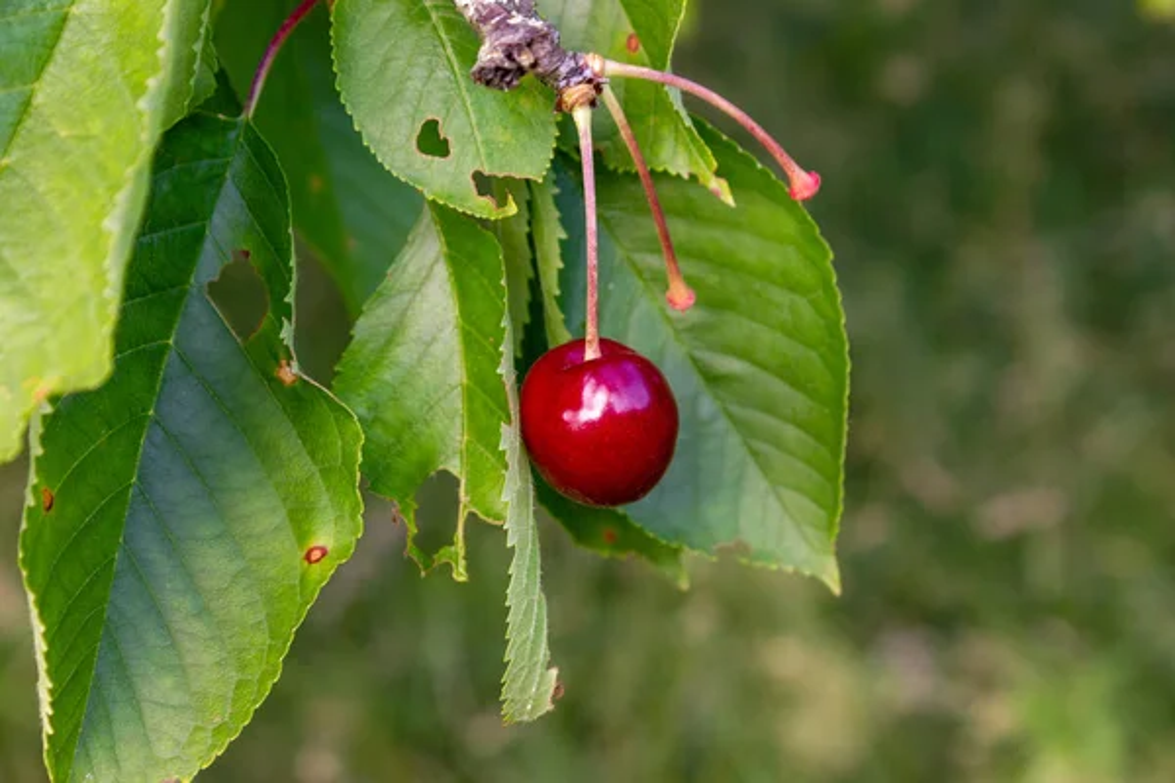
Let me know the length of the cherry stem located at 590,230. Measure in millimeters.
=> approximately 29 mm
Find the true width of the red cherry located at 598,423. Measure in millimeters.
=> approximately 20 mm
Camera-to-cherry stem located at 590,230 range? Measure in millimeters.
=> approximately 224 mm
